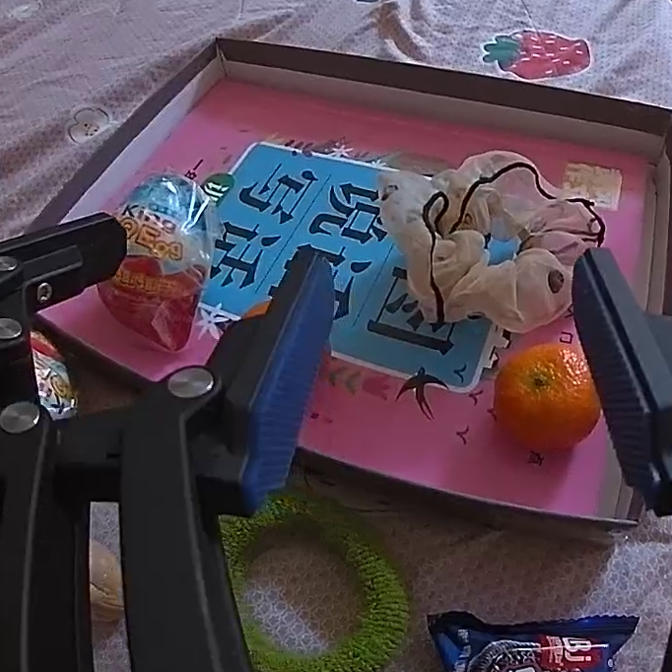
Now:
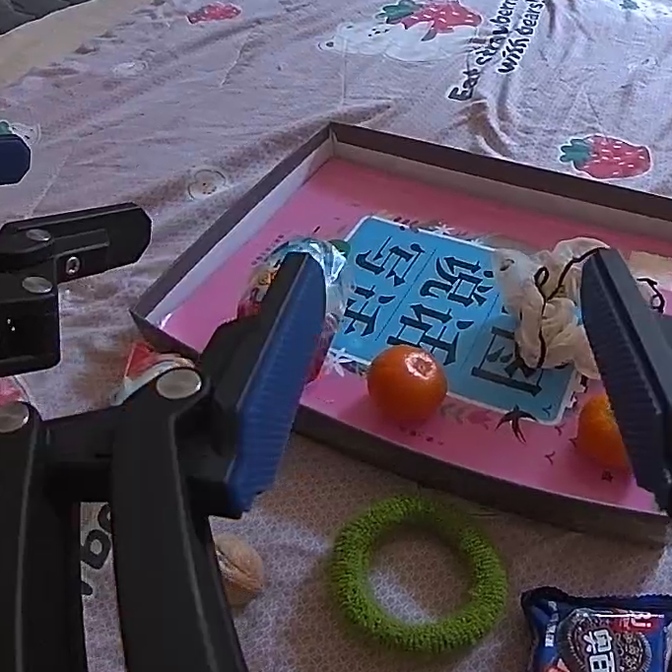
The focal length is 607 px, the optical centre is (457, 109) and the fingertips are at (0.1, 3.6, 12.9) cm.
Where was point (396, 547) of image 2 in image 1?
[276, 555]
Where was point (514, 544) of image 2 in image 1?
[420, 549]
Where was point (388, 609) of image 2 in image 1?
[272, 631]
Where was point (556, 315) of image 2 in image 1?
[457, 255]
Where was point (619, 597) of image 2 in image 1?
[550, 621]
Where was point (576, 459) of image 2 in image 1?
[497, 437]
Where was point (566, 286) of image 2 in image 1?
[473, 215]
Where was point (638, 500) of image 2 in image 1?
[579, 496]
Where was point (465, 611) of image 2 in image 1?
[353, 642]
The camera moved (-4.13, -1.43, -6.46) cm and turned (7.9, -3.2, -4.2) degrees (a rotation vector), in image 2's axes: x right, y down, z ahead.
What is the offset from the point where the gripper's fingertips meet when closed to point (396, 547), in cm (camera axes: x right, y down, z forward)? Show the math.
Same point in image 1: (276, 555)
Lens distortion: too large to triangulate
Depth by eye ≈ 21.2 cm
Right of the camera ≈ -2.6 cm
Down from the camera ≈ 19.0 cm
From the fingertips = (right, down, depth) − fingertips = (-2.6, 19.0, 21.2) − (0.1, 3.6, 12.9) = (-2.7, 15.4, 8.3) cm
If I closed now, would that point be between the fingertips? no
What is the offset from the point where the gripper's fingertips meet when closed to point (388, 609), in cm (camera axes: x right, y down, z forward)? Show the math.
Same point in image 1: (272, 631)
Lens distortion: too large to triangulate
Depth by eye ≈ 18.4 cm
Right of the camera ≈ -2.8 cm
Down from the camera ≈ 20.4 cm
From the fingertips = (right, down, depth) − fingertips = (-2.8, 20.4, 18.4) − (0.1, 3.6, 12.9) = (-2.9, 16.8, 5.5) cm
If I closed now, would that point be between the fingertips? no
